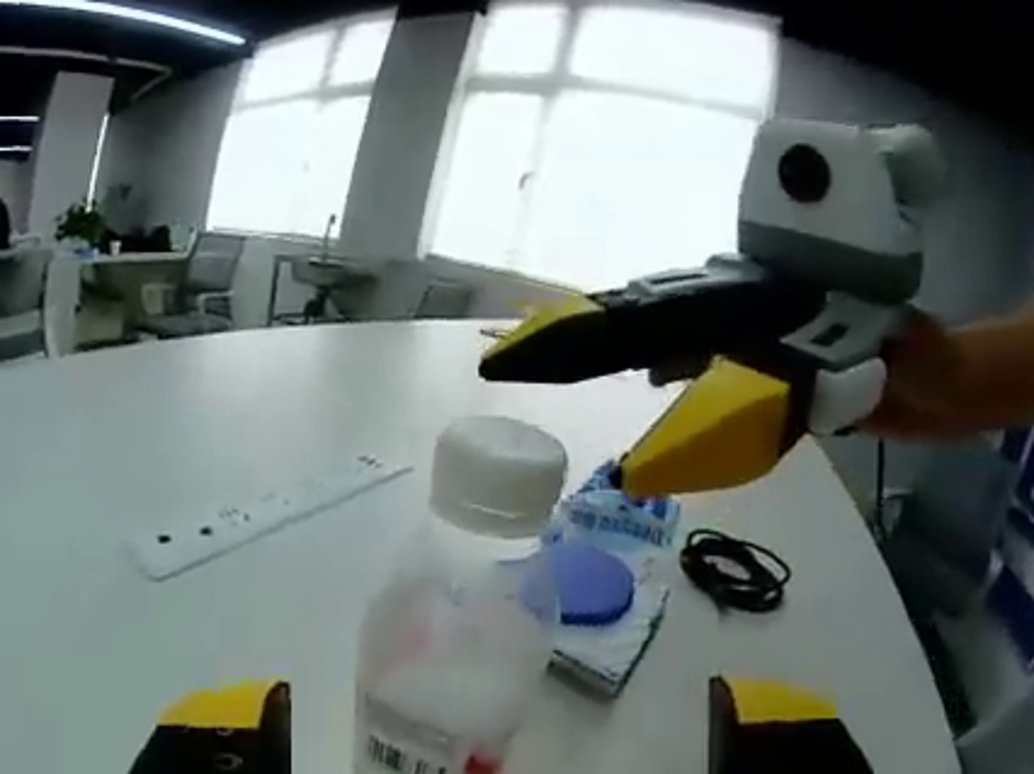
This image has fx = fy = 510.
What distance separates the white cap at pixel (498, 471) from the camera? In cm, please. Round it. Close to 11 cm.
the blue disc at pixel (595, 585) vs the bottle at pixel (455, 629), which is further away The blue disc, by depth.
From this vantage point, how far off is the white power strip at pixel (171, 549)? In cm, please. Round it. Close to 30 cm.
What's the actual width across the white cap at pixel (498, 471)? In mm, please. I'd estimate 30 mm.
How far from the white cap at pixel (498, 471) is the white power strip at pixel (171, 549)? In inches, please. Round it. Straight line: 12 in.
